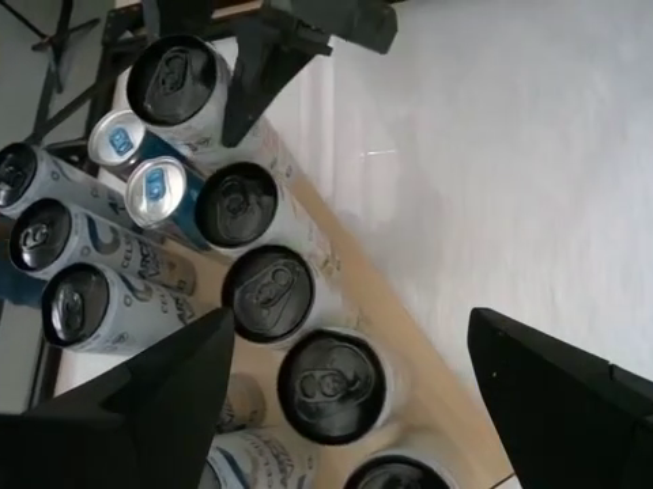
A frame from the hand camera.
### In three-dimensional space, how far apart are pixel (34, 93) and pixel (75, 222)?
Measured in 3D, the distance from pixel (34, 93) to pixel (75, 222) is 82 in.

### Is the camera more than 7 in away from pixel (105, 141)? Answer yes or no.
Yes

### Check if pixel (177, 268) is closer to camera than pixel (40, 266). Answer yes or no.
No

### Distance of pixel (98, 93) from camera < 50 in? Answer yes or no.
Yes

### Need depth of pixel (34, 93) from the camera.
The scene depth at pixel (34, 93) is 75 in.

